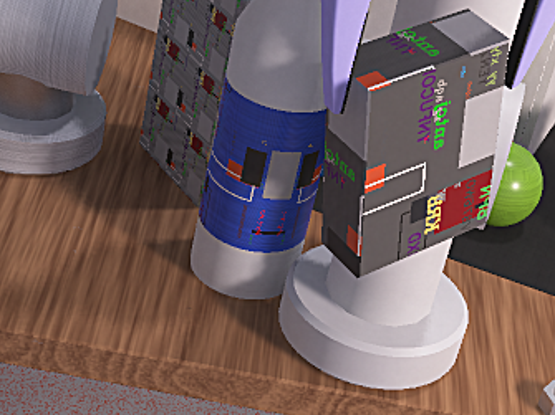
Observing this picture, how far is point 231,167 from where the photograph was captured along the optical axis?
0.897 m

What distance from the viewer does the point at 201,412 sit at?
2.155 meters

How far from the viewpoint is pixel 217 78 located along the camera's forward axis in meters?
0.972

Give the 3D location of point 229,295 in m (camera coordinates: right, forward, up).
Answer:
(-0.033, 0.944, -0.060)

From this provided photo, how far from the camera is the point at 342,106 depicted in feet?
1.641

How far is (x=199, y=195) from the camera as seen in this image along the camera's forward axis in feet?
3.349

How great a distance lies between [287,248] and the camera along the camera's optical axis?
93.2cm

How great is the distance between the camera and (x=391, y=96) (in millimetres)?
496

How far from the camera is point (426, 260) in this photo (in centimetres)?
86.7
